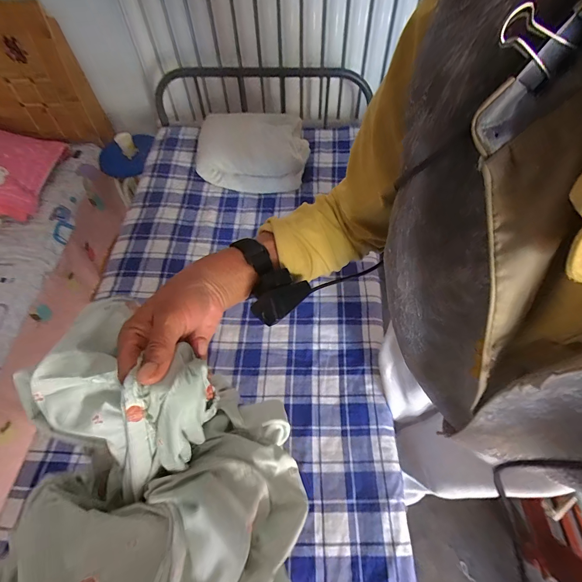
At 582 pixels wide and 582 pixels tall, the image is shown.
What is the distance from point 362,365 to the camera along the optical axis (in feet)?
2.828

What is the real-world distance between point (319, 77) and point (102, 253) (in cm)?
128.5

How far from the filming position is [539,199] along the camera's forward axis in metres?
0.160

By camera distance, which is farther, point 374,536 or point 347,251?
point 374,536

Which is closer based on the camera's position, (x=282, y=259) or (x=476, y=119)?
(x=476, y=119)

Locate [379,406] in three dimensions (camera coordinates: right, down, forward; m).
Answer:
(0.219, 0.288, 0.802)

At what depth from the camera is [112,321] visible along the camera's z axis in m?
0.308

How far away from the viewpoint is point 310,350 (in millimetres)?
899

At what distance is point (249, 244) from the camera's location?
1.166 feet

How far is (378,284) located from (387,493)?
54.9 cm

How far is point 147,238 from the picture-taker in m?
1.117

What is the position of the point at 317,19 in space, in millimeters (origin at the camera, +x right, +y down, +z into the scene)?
(106, -1067, 1265)

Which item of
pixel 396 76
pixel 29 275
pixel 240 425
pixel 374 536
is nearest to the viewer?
pixel 396 76

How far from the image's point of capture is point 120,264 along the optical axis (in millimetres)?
1062

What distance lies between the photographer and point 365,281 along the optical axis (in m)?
0.984

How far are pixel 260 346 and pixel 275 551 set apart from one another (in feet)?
1.942

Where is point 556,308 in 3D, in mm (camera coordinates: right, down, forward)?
(150, 10, 181)

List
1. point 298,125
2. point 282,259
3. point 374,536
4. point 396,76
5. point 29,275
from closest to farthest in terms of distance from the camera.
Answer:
point 396,76 < point 282,259 < point 374,536 < point 29,275 < point 298,125

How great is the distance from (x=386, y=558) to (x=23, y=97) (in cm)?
207.8

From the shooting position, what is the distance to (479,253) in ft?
0.754

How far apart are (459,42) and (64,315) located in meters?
1.499

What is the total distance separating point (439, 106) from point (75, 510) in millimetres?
438

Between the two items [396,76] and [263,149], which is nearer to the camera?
[396,76]
